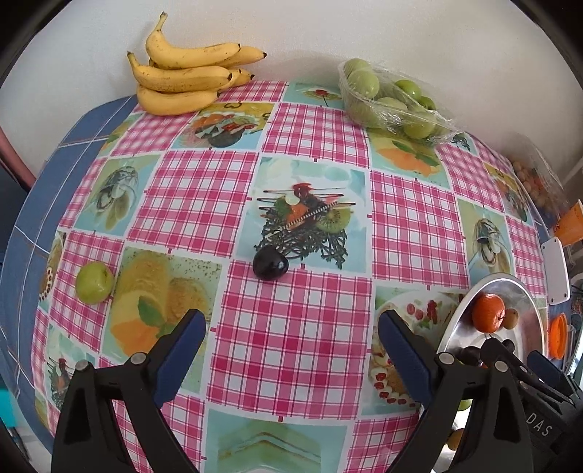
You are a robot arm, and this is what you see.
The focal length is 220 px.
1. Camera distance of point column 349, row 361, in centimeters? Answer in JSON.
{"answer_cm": 16.0}
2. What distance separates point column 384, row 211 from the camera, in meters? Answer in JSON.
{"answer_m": 0.211}
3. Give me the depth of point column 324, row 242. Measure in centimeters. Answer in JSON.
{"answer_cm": 19.8}
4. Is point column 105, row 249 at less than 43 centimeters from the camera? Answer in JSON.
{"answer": true}
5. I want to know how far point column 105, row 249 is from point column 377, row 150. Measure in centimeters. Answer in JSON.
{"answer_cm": 34.1}
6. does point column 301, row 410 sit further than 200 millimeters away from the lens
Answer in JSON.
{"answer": false}
